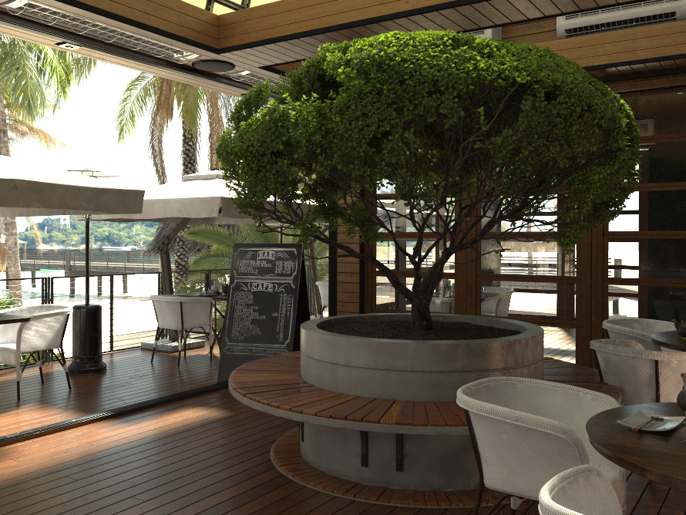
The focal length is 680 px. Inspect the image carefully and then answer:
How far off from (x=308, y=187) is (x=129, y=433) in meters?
2.30

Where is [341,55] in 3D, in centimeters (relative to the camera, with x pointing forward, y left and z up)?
(357, 1, 106)

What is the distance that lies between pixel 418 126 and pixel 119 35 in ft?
9.88

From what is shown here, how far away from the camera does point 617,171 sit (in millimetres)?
3611

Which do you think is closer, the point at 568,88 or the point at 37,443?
the point at 568,88

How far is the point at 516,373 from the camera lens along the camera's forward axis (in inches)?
158

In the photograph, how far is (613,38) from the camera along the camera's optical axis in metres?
6.05

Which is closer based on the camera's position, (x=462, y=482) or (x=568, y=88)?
(x=568, y=88)

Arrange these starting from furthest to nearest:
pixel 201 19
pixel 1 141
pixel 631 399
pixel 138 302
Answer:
pixel 138 302, pixel 1 141, pixel 201 19, pixel 631 399

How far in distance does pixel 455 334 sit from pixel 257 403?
1.33 metres

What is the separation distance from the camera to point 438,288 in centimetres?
766

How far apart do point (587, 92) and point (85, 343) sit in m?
5.73

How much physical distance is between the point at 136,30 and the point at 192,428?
3005mm

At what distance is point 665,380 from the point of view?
4069 millimetres

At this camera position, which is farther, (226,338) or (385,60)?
(226,338)

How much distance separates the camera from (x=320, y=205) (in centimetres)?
552

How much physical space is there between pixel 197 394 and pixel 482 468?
393 cm

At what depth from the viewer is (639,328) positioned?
570 cm

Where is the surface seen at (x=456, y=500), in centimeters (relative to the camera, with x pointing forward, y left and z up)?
(373, -61, -131)

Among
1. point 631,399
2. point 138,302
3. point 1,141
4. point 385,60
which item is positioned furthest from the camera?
point 138,302

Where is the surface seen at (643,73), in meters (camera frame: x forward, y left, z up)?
(6.22, -2.74, 1.67)

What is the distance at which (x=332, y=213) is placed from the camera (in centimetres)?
546

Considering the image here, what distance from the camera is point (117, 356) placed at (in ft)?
27.3
